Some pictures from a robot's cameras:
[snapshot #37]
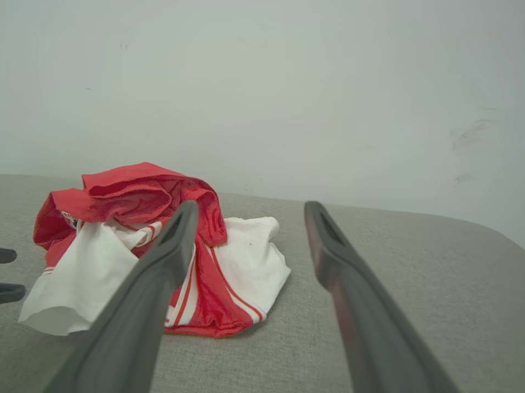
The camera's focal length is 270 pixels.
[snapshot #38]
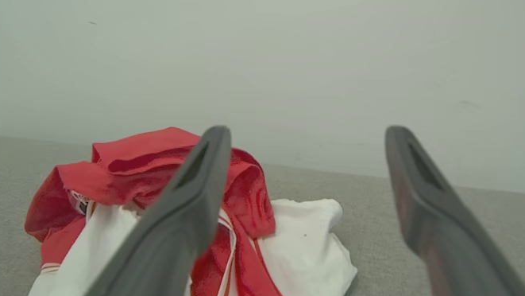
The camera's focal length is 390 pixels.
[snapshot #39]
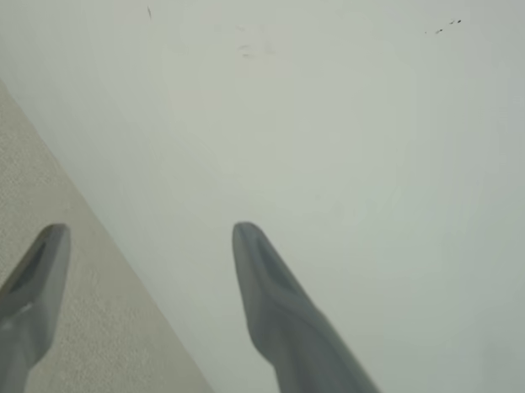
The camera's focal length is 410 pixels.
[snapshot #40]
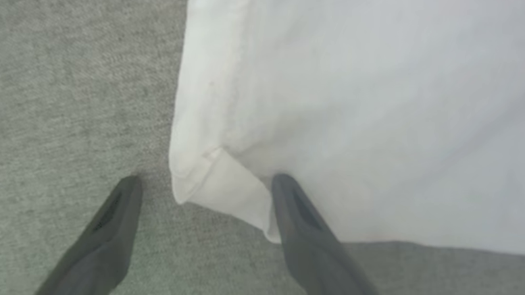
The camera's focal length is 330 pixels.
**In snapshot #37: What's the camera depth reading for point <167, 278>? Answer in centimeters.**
It's 7.8 centimeters away.

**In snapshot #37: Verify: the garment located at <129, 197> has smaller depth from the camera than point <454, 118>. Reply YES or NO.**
YES.

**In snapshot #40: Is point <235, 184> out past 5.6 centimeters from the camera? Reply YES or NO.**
YES.

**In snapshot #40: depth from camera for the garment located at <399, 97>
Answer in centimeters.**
The garment located at <399, 97> sits about 10.3 centimeters away.

